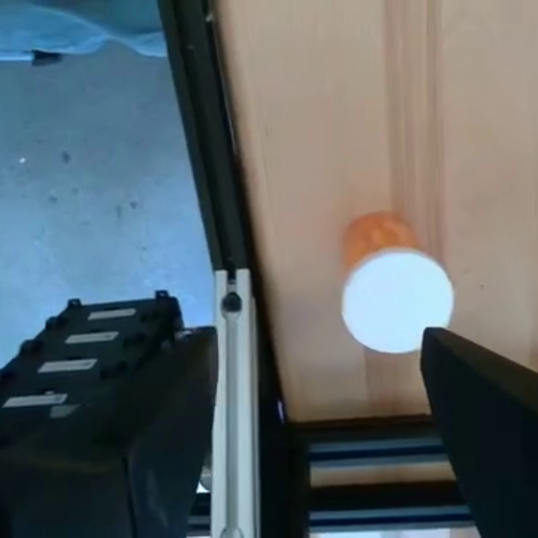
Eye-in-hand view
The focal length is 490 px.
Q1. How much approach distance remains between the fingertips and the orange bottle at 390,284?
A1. around 8.5 cm

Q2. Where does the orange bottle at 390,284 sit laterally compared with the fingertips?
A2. right 3.3 cm

